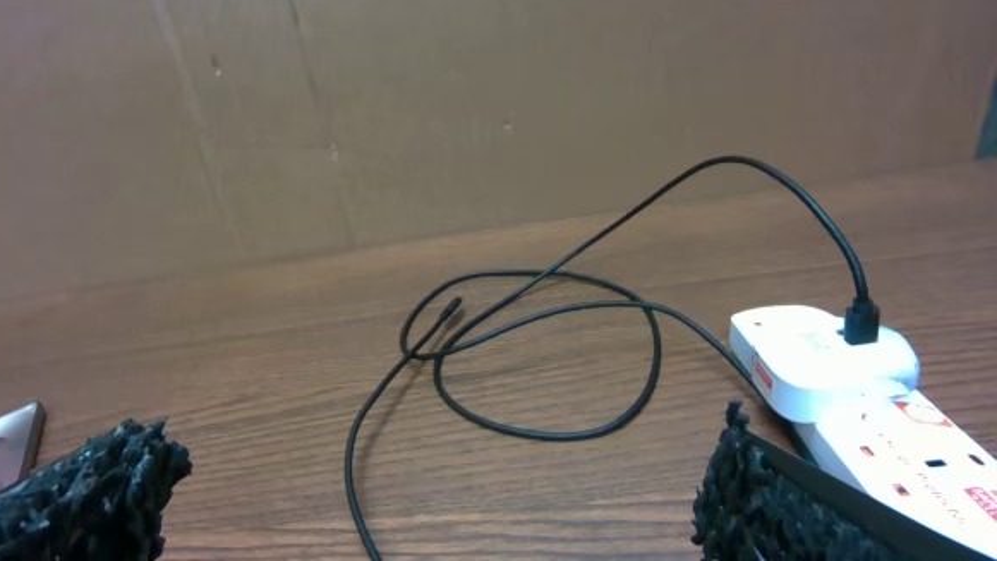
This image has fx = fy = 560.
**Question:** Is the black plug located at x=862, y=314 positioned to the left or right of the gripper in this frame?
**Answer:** right

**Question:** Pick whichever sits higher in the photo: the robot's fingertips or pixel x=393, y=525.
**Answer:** the robot's fingertips

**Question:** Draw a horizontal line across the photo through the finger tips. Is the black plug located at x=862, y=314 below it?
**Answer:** no

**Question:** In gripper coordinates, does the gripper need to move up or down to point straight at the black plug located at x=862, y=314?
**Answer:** down

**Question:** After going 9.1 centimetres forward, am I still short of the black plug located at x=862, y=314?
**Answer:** yes

